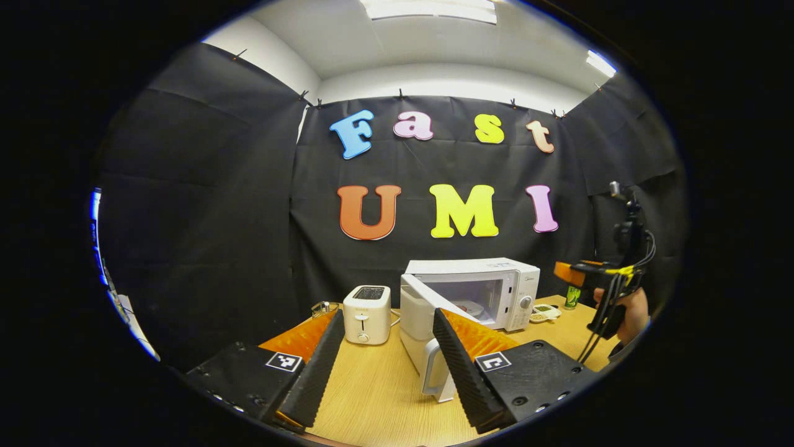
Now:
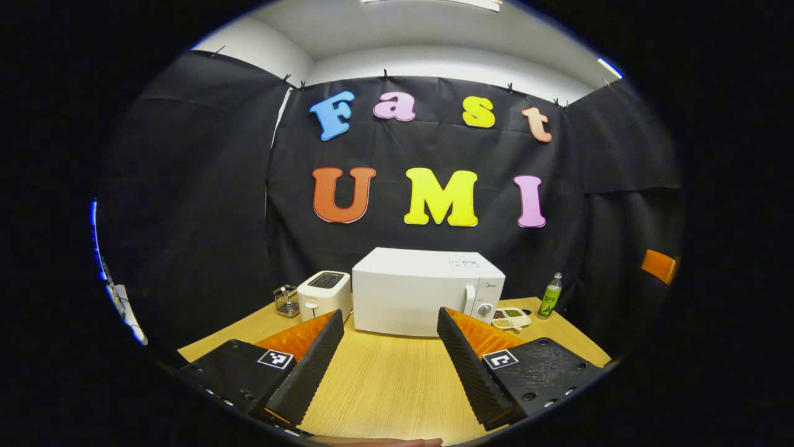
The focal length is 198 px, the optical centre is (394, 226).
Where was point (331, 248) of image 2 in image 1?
[359, 265]
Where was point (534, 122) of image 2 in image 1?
[537, 135]
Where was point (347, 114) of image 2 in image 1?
[368, 133]
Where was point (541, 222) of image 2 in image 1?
[554, 226]
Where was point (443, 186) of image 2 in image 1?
[464, 200]
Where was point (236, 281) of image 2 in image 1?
[258, 300]
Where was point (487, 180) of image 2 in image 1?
[503, 192]
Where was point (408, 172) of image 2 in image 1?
[431, 189]
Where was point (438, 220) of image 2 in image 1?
[462, 232]
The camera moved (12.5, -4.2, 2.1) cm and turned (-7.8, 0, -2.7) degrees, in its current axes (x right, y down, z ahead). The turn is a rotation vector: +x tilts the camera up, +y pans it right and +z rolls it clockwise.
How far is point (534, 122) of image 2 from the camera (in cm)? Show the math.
Same point in image 1: (537, 135)
Lens distortion: too large to triangulate
Estimated depth ≈ 74.4 cm
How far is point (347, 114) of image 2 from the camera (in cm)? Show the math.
Same point in image 1: (368, 133)
Lens distortion: too large to triangulate
Estimated depth ≈ 83.4 cm
